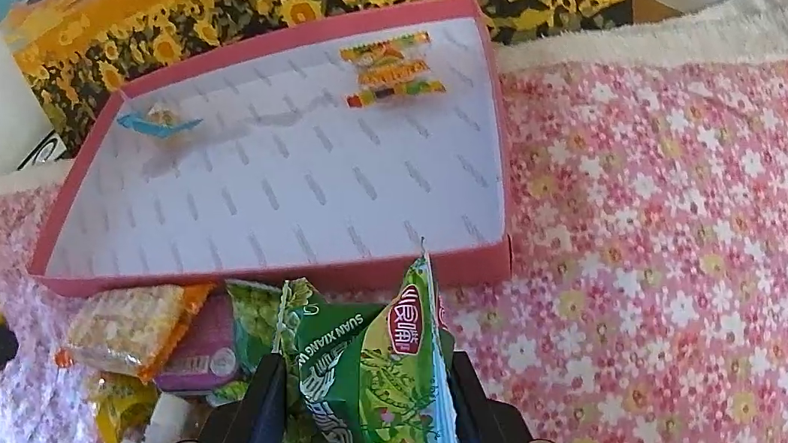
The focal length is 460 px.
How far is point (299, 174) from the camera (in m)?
0.25
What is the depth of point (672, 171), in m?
0.18
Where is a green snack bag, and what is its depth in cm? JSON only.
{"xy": [372, 373], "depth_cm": 9.8}
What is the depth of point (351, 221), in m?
0.22
